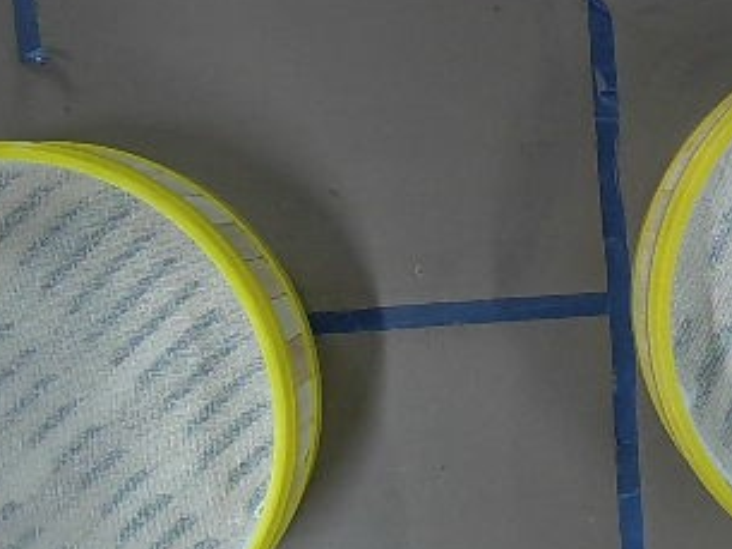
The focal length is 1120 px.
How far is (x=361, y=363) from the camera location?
0.49 m

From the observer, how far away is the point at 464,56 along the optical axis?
1.556 feet

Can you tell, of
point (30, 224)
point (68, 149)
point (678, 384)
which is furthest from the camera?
point (30, 224)

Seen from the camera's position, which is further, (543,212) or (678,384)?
(543,212)

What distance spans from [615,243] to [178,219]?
18.2cm

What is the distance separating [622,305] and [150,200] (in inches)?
7.87

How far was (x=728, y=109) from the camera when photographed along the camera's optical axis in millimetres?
443

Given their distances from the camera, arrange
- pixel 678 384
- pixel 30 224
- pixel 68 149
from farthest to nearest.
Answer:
pixel 30 224 → pixel 68 149 → pixel 678 384

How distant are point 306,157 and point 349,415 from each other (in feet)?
0.37

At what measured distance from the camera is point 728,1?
458mm

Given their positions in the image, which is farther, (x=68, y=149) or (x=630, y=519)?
(x=630, y=519)

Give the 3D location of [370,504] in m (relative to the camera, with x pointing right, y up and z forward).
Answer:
(0.002, -0.102, 0.493)

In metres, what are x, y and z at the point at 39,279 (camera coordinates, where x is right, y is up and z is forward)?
(-0.134, -0.002, 0.478)

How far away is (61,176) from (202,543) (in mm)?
162

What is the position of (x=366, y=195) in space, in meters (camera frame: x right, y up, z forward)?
(0.000, 0.034, 0.484)

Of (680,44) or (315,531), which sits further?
(315,531)

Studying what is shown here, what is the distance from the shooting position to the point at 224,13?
19.19 inches

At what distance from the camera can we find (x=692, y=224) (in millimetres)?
440

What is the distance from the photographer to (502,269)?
47.8cm

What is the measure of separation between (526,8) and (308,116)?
0.10 m

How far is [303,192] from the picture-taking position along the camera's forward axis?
0.49 metres

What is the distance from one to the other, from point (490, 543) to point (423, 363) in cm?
8.6

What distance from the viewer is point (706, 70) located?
461 millimetres
